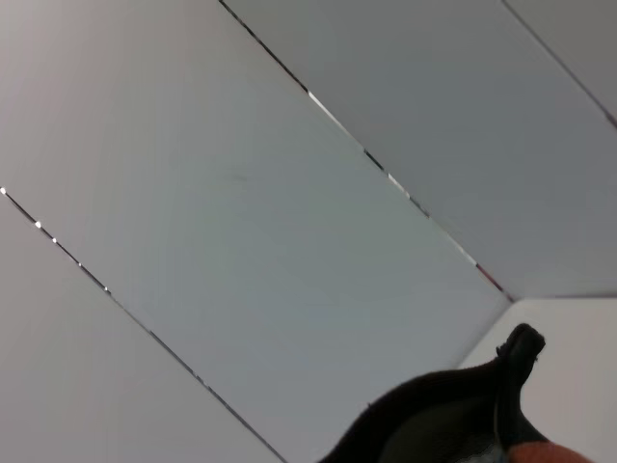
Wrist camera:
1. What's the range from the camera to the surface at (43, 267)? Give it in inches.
~30.3 inches.
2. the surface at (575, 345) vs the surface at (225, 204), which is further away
The surface at (225, 204).
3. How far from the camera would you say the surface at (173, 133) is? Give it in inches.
~32.6 inches.
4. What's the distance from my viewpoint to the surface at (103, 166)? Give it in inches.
~31.6 inches.
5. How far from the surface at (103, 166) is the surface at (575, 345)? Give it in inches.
~25.3 inches.
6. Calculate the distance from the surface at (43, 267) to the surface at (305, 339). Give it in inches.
~14.2 inches.
